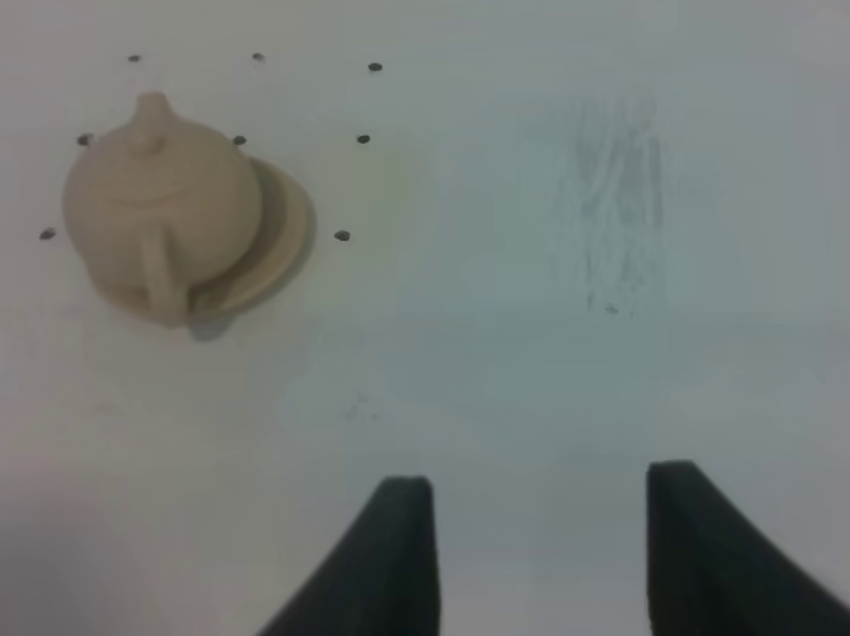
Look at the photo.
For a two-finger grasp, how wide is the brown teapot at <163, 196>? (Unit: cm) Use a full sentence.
Side to side, the width of the brown teapot at <163, 196> is about 8.0 cm.

